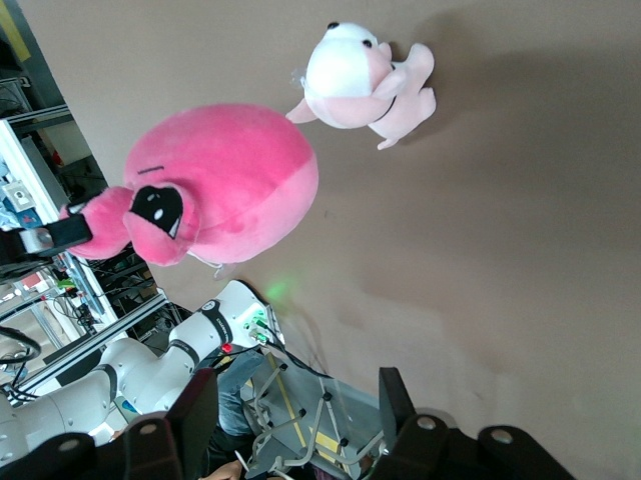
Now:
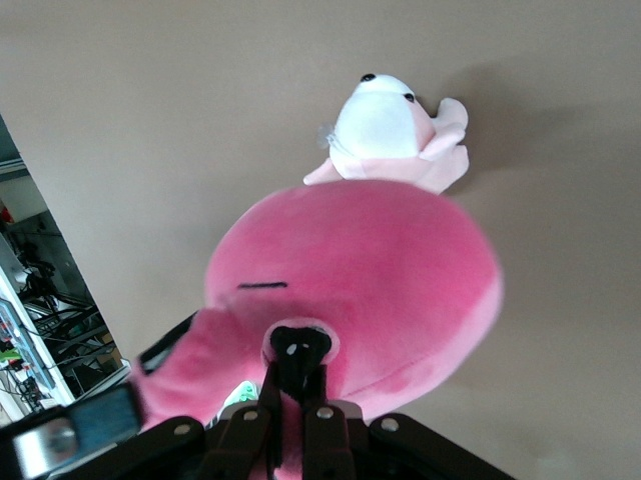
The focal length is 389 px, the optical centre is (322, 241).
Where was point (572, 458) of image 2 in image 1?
[524, 374]
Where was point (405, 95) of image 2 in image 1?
[363, 41]
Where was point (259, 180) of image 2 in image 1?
hidden
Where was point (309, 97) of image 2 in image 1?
[303, 43]
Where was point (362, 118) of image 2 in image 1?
[324, 62]
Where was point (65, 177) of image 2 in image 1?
[102, 119]
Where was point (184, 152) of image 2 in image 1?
[200, 95]
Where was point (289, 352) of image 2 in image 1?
moved
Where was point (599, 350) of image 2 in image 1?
[546, 278]
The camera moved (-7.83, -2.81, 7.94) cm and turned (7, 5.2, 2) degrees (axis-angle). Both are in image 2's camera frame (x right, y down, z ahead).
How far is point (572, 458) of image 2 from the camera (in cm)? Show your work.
Match in image 1: (524, 374)
Lens distortion: small
With the camera's turn undone = (524, 374) rotated by (-7, -5.2, -2) degrees = (495, 416)
Shift in x = 495 − 572 = -77 px
Pixels from centre = 495 − 322 = 173 px
Depth = (focal length × move right − pixels from centre × move ahead) / shift = (389 × (-7.83) − 173 × 7.94) / (-77) = (-3045.87 − 1373.62) / (-77) = -4419.49 / (-77) = 57.4 cm
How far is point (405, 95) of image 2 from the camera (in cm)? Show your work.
Match in image 1: (363, 41)
Lens distortion: small
With the camera's turn undone = (363, 41) rotated by (-7, -5.2, -2) degrees = (321, 98)
Shift in x = 321 − 405 = -84 px
Pixels from centre = 321 − 322 = -1 px
Depth = (focal length × move right − pixels from centre × move ahead) / shift = (389 × (-7.83) − (-1) × 7.94) / (-84) = (-3045.87 − (-7.94)) / (-84) = -3037.93 / (-84) = 36.2 cm
